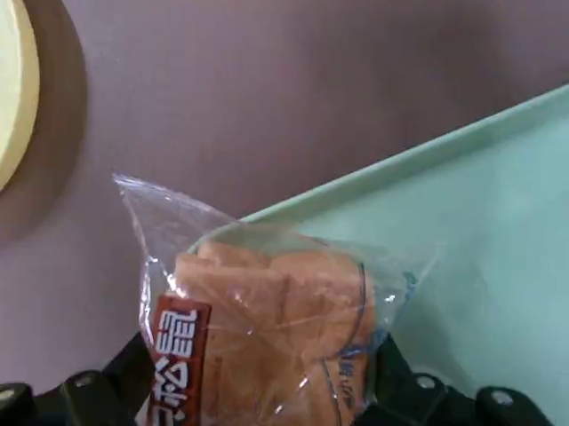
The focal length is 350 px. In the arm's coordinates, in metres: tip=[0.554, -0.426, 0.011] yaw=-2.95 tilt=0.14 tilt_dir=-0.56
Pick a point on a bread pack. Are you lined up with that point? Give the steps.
Bread pack: pixel (267, 329)
Going straight down, the gripper lands at: (267, 329)
Offset right in the picture ~ 0.007 m
Offset up in the picture ~ 0.014 m
Picture right, in the arm's axes = (cos(yaw), sin(yaw)) = (cos(-2.95), sin(-2.95)) = (-0.982, -0.190)
Picture up, in the arm's axes = (-sin(yaw), cos(yaw)) = (0.190, -0.982)
Move = offset right * picture right + offset up * picture up = 0.007 * (-0.982, -0.190) + 0.014 * (0.190, -0.982) = (-0.004, -0.015) m
New position = tip + move = (0.554, -0.426) + (-0.004, -0.015) = (0.550, -0.441) m
Length of the move = sqrt((-0.004)**2 + (-0.015)**2) = 0.016 m
Lined up (within 0.02 m)? 0.016 < 0.02, so yes
